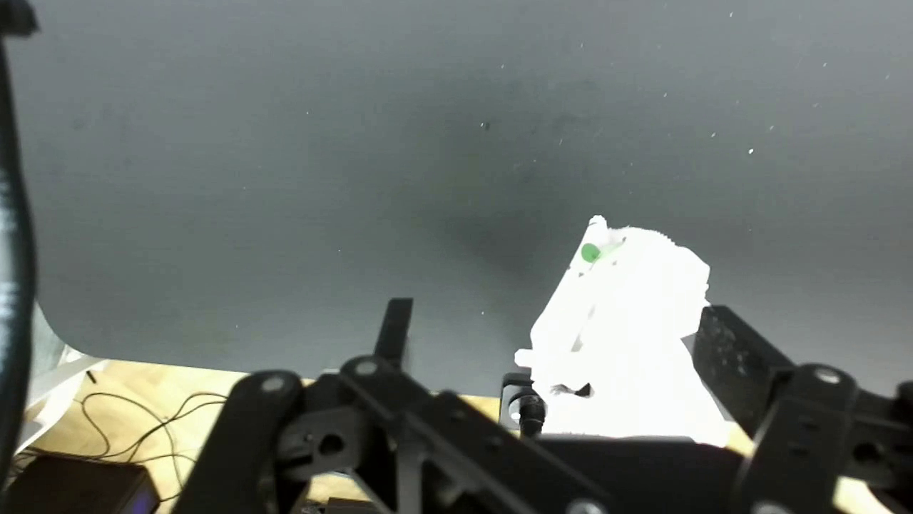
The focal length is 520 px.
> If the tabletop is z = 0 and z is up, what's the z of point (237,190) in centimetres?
0.0 cm
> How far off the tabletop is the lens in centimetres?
45.9 cm
